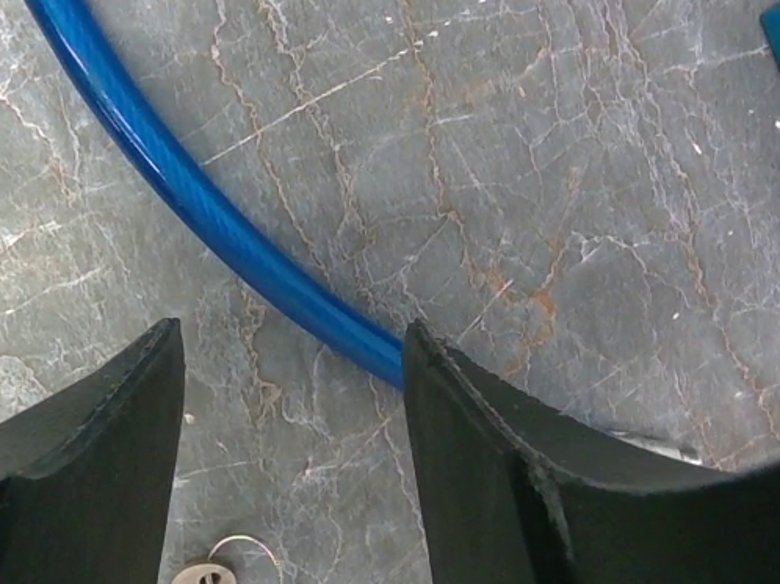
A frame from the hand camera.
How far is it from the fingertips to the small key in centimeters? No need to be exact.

9cm

